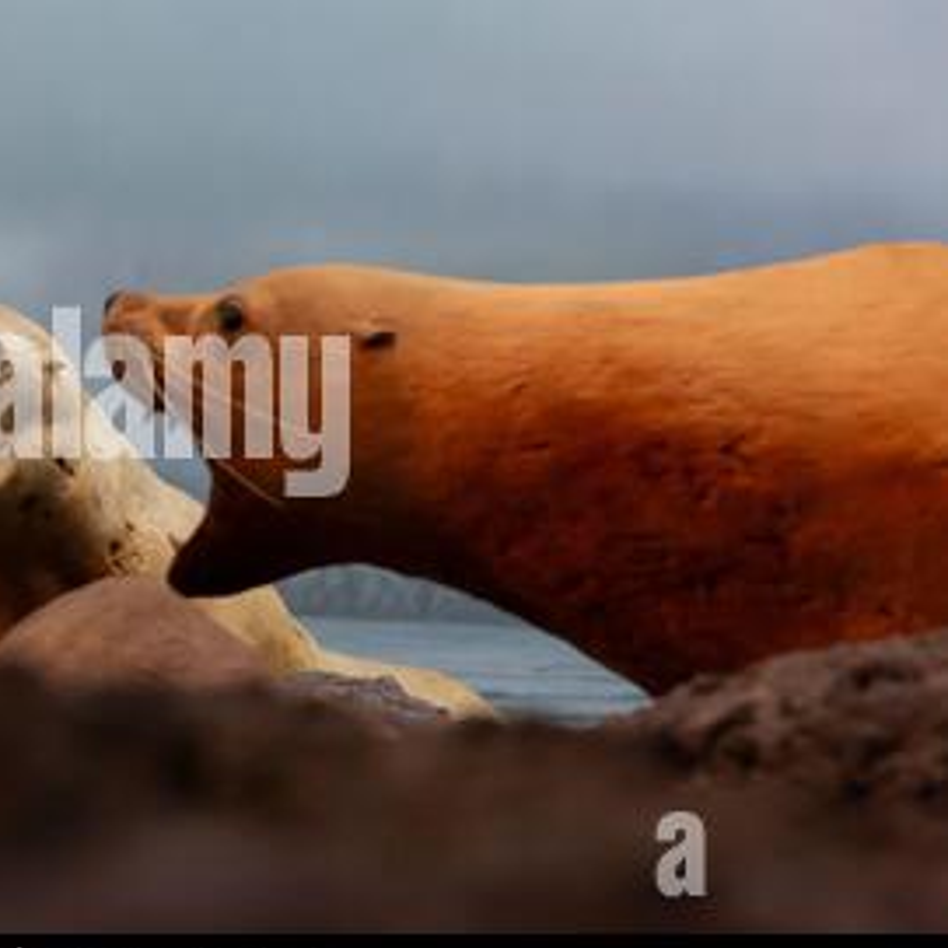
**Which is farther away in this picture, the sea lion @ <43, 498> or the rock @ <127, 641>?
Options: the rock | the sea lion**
the sea lion

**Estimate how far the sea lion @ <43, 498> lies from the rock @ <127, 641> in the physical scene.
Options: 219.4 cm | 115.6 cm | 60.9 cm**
115.6 cm

